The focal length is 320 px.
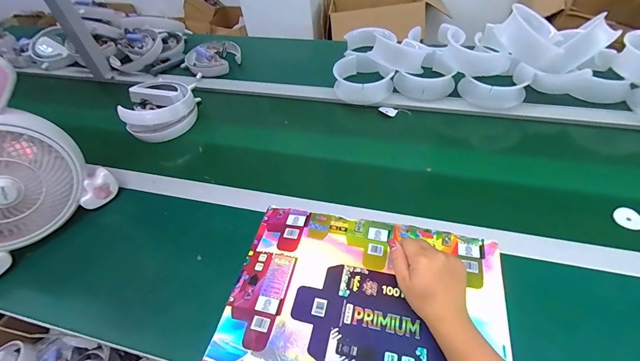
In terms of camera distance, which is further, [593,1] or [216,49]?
[593,1]

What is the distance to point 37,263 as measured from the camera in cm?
54.7

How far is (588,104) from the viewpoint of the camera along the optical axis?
2.351 feet

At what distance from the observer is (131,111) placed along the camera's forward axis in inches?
27.64

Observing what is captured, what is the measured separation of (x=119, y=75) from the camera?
3.140ft

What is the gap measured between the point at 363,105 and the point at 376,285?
1.396ft

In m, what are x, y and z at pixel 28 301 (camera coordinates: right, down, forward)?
(-0.480, 0.198, 0.532)

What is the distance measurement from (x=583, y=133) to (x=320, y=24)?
1.386 m

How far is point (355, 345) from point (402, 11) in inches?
61.71

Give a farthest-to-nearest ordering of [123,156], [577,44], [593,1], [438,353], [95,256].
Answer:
[593,1] > [123,156] > [577,44] > [95,256] > [438,353]

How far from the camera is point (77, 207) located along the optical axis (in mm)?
577

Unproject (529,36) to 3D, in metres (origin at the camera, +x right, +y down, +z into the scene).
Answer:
(0.424, -0.290, 0.653)

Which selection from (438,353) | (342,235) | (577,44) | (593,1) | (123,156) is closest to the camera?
(438,353)

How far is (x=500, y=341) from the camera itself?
1.317 feet

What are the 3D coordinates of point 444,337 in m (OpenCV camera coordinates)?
(0.144, 0.181, 0.373)

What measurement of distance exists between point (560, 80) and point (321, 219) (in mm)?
607

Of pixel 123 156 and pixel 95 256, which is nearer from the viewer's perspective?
pixel 95 256

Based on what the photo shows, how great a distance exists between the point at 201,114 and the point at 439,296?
25.83 inches

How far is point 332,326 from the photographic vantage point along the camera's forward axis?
16.75 inches

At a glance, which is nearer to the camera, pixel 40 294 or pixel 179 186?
pixel 40 294

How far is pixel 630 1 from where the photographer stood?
1232 mm

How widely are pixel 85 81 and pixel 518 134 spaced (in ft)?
4.261

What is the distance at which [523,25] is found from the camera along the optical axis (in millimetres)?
645
